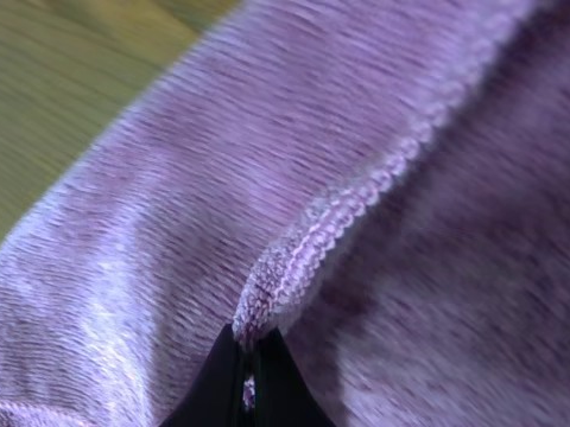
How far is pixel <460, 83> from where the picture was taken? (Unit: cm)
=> 8.2
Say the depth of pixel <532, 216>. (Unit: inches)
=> 3.4
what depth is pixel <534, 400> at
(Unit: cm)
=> 9.5
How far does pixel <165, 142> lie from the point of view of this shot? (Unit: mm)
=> 110
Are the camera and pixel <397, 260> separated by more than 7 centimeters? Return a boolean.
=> true
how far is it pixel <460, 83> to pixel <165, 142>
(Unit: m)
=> 0.076
